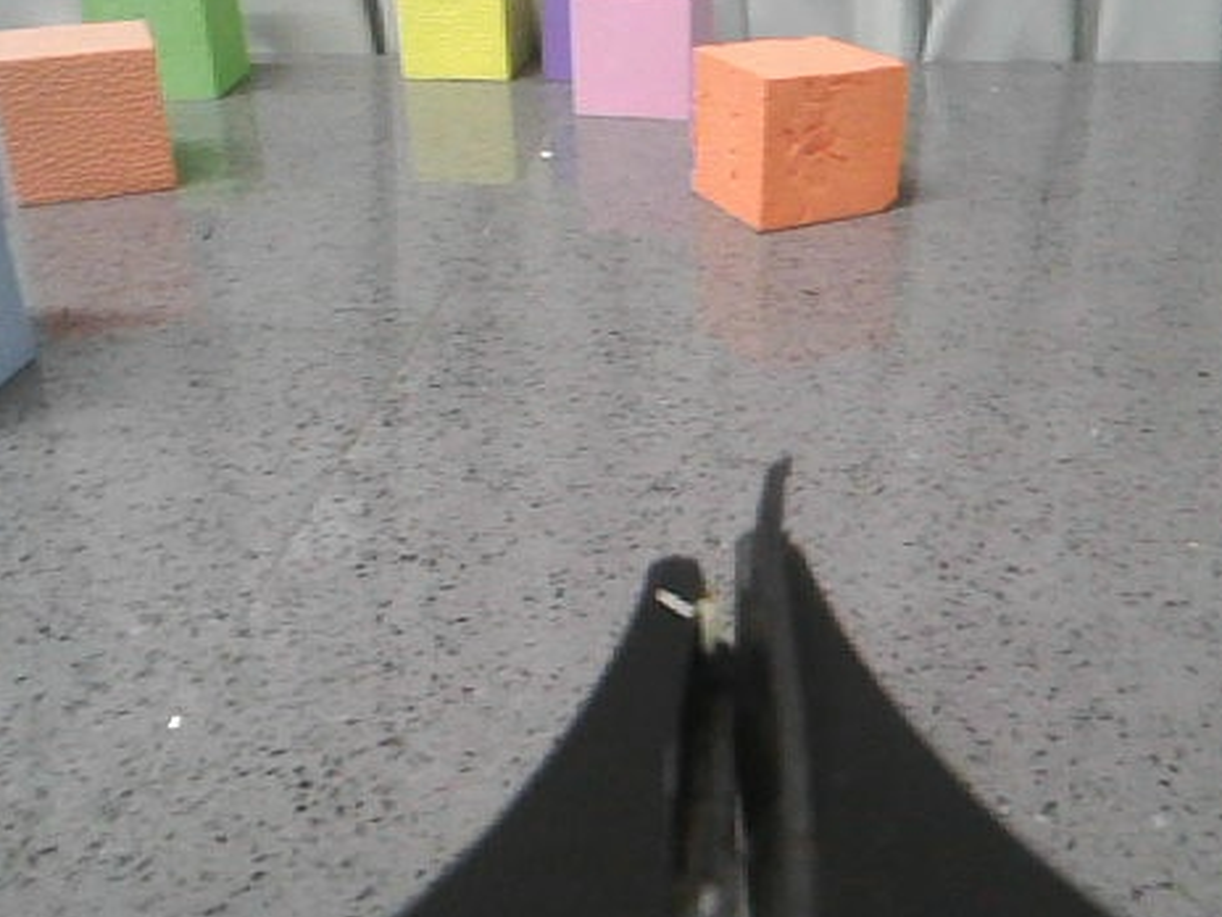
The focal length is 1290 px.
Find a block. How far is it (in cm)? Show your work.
Location: (799, 114)
Edge pixels: (696, 134), (904, 134)
Size in the image = 904 - 696 = 208 px
Physical size ≈ 8.2 cm
Depth = focal length × physical size / size in the image = 1290 × 8.2 / 208 = 50.9 cm
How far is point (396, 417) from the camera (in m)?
0.359
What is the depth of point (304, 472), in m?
0.332
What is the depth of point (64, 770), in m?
0.236
